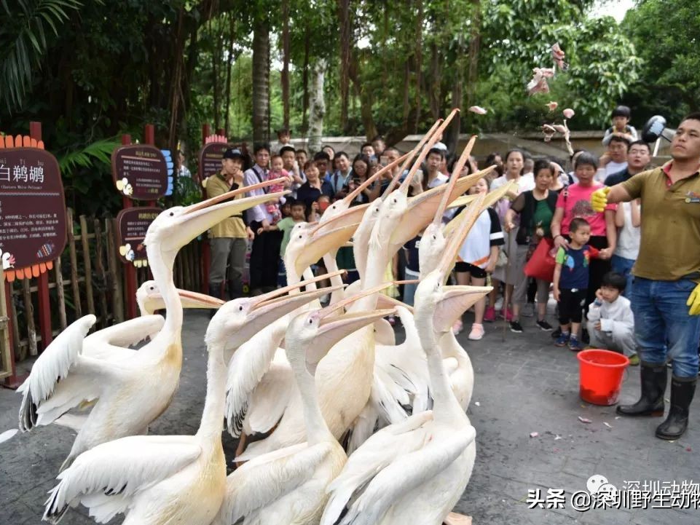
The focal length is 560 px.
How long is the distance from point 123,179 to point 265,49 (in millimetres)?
6172

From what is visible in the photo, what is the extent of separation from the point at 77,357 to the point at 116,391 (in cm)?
30

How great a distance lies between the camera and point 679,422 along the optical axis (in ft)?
12.4

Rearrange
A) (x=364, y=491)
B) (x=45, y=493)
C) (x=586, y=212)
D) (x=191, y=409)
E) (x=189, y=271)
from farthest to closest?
(x=189, y=271) > (x=586, y=212) > (x=191, y=409) > (x=45, y=493) > (x=364, y=491)

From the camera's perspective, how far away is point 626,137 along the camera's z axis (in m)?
5.99

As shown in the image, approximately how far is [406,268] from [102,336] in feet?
10.9

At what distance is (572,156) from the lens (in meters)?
6.75

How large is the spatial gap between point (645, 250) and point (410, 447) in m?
2.34

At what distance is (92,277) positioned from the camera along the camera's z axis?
5.99 metres

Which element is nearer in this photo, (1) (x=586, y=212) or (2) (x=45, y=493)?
(2) (x=45, y=493)

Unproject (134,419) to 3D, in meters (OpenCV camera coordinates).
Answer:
(-1.16, 0.84, 3.03)

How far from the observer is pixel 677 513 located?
2.95 metres

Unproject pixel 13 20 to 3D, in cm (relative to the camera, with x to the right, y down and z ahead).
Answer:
(-339, -243, 570)

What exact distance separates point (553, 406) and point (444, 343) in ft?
4.53

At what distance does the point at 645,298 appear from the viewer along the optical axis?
151 inches

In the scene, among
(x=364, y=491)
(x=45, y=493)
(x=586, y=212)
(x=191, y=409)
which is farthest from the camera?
(x=586, y=212)

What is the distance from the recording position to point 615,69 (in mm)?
11530

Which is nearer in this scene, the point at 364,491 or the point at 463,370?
the point at 364,491

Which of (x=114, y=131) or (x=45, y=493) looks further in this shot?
(x=114, y=131)

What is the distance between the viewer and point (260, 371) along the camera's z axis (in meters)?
3.05

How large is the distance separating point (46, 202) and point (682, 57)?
14611mm

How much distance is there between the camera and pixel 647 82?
16.0 m

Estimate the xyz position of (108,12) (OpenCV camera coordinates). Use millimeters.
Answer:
(-2948, -3046, 6893)
